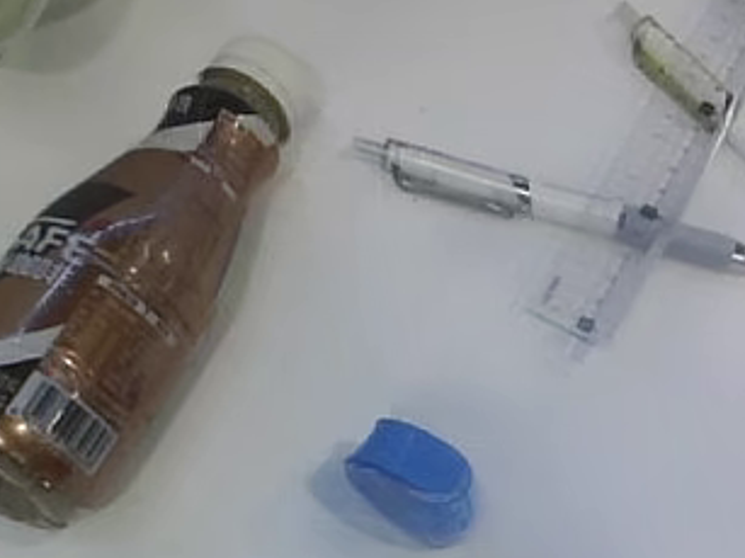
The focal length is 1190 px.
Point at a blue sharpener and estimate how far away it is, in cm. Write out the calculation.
Pixel: (411, 479)
Endpoints: (367, 438), (469, 525)
Size in pixels = √((469 − 367)² + (525 − 438)²) = 134 px
Real size ≈ 3.9 cm
Depth = focal length × real size / size in pixels = 1190 × 3.9 / 134 = 34.6 cm
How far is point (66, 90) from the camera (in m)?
0.412
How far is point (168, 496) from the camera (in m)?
0.360
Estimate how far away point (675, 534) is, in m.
0.371
